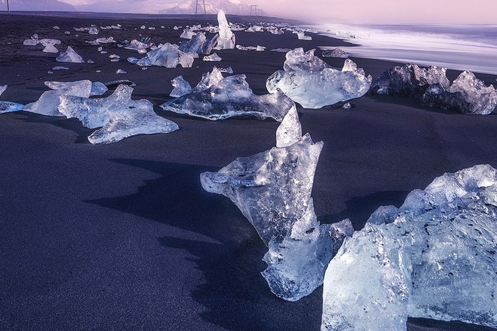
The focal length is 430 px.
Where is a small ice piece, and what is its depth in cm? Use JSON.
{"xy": [283, 214], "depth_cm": 120.1}
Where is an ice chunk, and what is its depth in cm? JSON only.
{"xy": [458, 281], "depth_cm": 95.0}
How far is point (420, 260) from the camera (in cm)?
98.2
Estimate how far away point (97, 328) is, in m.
0.89
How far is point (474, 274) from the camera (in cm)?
95.1
